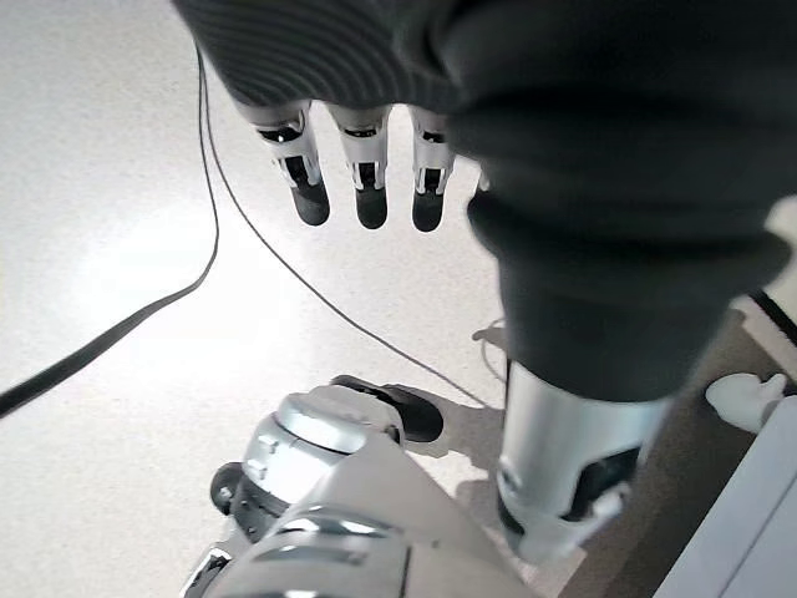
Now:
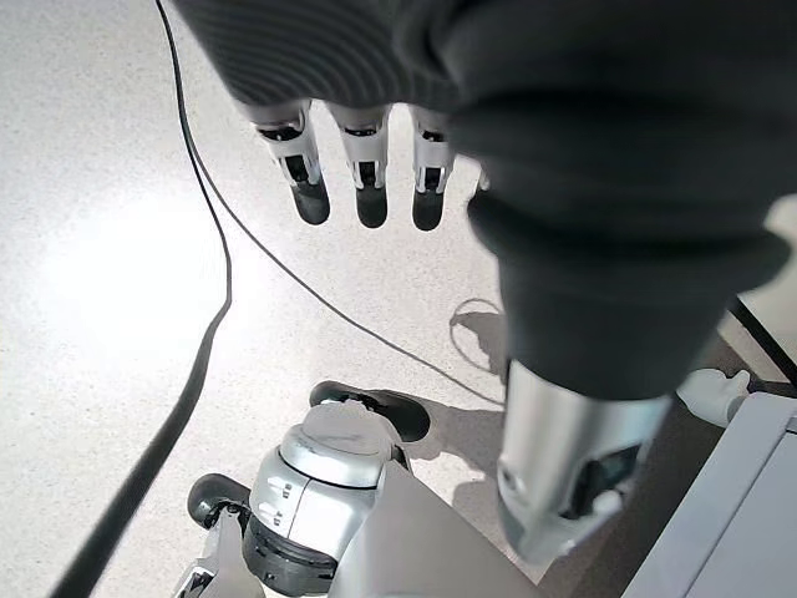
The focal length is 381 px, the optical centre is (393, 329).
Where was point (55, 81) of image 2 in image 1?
[97, 95]
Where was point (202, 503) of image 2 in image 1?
[223, 490]
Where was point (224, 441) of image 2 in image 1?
[243, 434]
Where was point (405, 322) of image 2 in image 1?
[421, 321]
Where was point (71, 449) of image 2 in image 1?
[100, 436]
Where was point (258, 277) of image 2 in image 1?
[278, 275]
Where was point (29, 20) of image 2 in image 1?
[75, 40]
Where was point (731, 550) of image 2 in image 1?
[764, 559]
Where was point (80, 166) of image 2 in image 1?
[118, 172]
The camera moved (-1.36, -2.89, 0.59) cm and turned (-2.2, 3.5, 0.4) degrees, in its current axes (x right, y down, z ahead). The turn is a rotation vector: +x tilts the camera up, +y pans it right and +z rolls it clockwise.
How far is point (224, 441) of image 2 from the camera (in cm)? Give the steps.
In image 1: (243, 434)
Lens distortion: small
Corrected for the turn = (243, 434) rotated by (2.2, -3.5, -0.4) degrees = (218, 422)
Parallax in y = 422 − 441 = -19 px
Pixels from centre = 422 − 329 = 93 px
Depth = (focal length × move down − pixels from centre × move ahead) / parallax = (381 × (-2.89) − 93 × 0.59) / (-19) = (-1101.09 − 54.87) / (-19) = -1155.96 / (-19) = 60.8 cm
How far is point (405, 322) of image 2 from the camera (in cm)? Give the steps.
In image 1: (421, 321)
Lens distortion: small
Corrected for the turn = (421, 321) rotated by (2.2, -3.5, -0.4) degrees = (398, 306)
Parallax in y = 306 − 322 = -16 px
Pixels from centre = 306 − 329 = -23 px
Depth = (focal length × move down − pixels from centre × move ahead) / parallax = (381 × (-2.89) − (-23) × 0.59) / (-16) = (-1101.09 − (-13.57)) / (-16) = -1087.52 / (-16) = 68.0 cm
